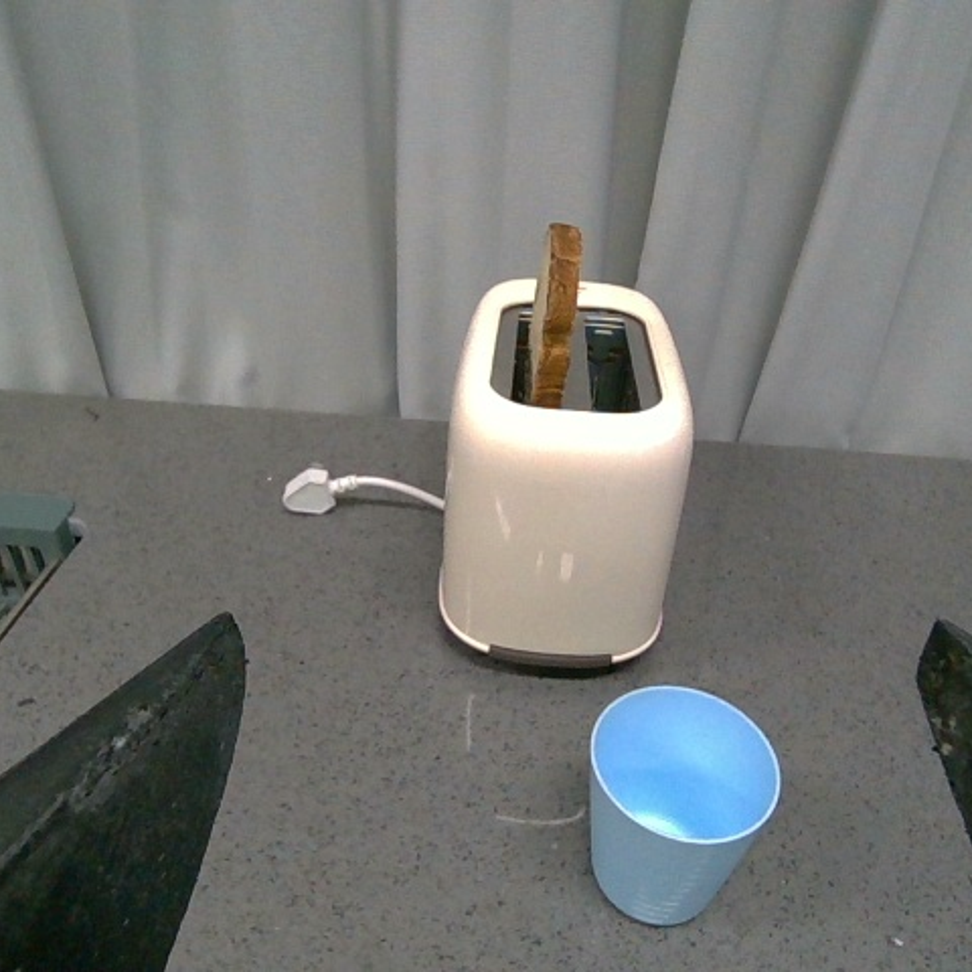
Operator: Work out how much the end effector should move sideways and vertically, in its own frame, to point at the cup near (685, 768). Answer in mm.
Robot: right 75 mm / down 229 mm
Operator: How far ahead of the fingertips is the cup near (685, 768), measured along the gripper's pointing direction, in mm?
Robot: 182 mm
